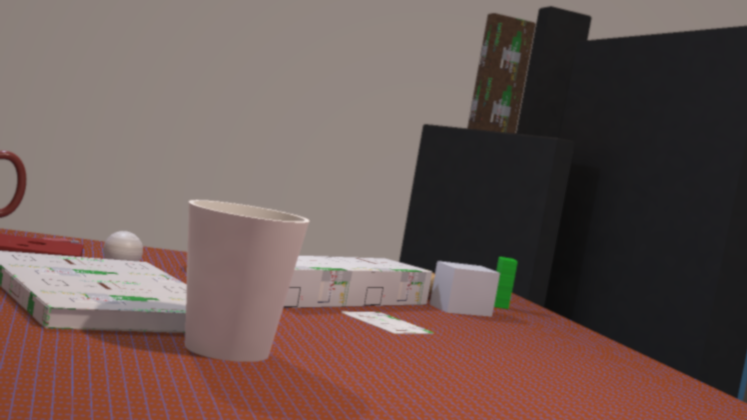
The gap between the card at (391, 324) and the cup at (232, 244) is 0.187m.
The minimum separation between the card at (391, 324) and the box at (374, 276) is 0.022m.
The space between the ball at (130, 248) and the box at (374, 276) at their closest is 0.102m.
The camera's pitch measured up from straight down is 86 deg.
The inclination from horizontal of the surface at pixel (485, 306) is 90 deg.
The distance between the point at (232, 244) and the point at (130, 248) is 0.341m.
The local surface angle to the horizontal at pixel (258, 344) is 83 deg.
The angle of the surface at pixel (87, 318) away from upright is 0 deg.
